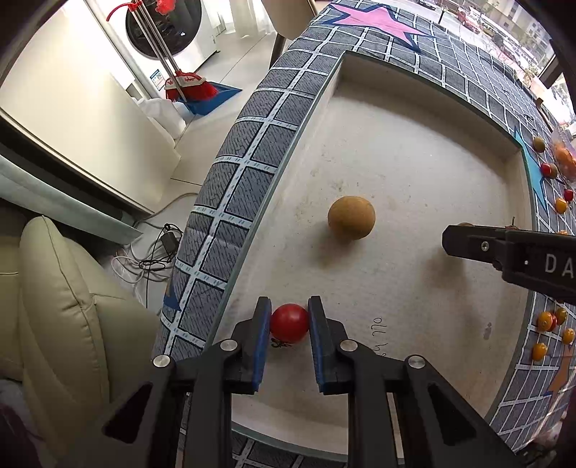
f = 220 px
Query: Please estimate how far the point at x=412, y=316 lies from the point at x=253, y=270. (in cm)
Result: 10.8cm
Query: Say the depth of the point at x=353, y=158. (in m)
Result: 0.150m
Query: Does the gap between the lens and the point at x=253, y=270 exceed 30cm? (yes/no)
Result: no
